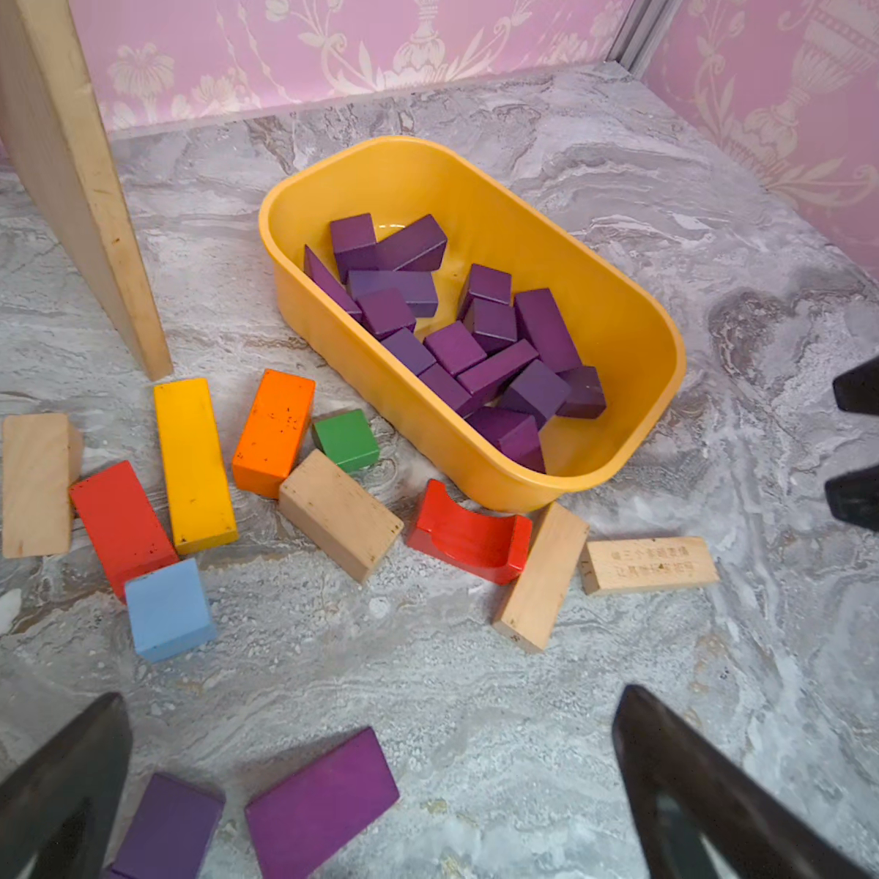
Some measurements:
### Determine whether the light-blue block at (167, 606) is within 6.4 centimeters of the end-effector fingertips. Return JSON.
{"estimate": false}

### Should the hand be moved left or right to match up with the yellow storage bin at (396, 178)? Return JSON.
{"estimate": "right"}

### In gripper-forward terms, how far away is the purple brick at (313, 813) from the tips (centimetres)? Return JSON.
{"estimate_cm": 5}

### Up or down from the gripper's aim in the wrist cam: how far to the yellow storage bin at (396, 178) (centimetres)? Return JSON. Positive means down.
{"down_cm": -8}

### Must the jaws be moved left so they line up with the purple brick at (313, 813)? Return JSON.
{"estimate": true}

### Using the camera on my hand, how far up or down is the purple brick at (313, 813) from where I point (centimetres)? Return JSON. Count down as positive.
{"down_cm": 13}

